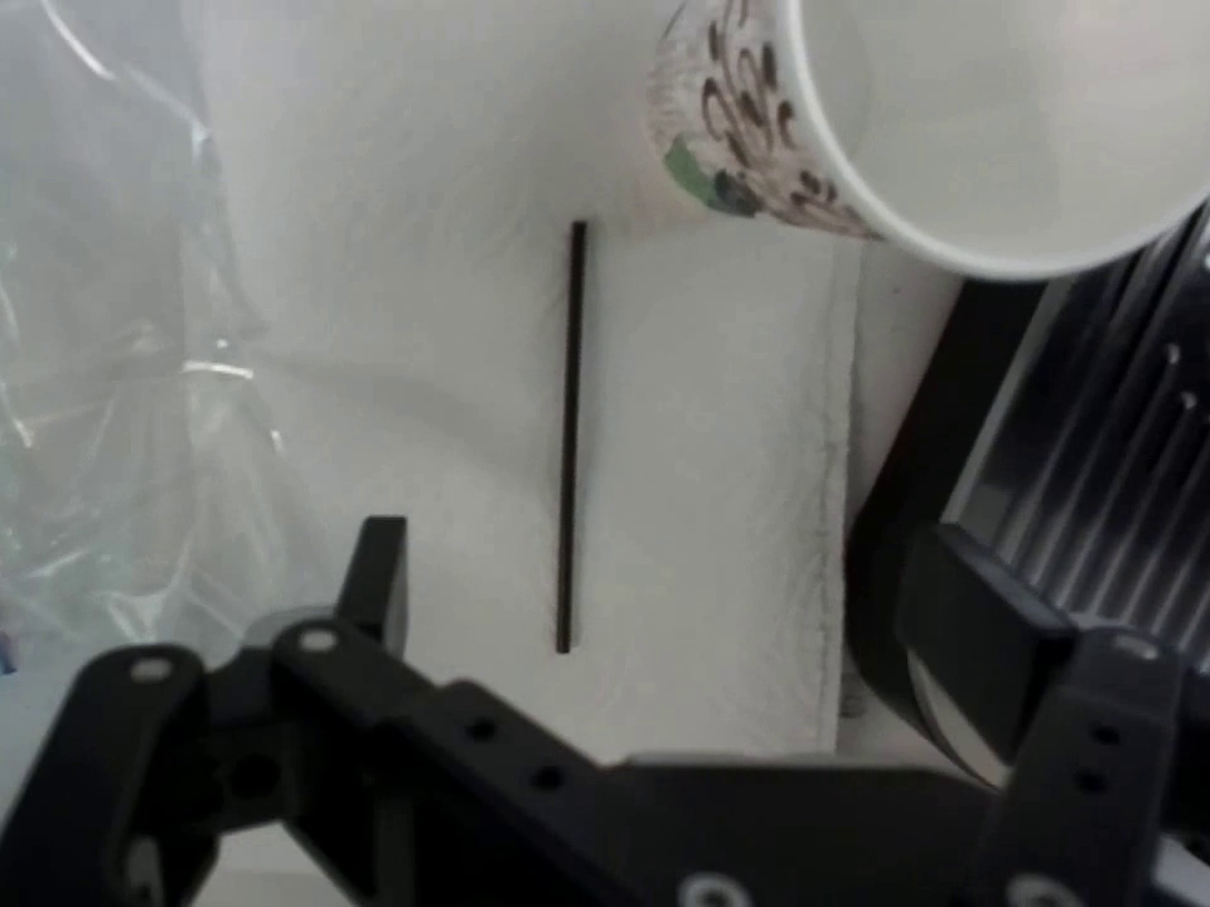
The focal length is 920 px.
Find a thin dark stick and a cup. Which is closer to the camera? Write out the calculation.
Thin dark stick: at (577, 231), depth: about 24.8 cm
Cup: at (997, 134), depth: about 19.4 cm
Compare the depths: 19.4 < 24.8
Answer: cup
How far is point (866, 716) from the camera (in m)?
0.293
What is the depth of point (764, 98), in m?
0.155
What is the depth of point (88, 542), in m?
0.249
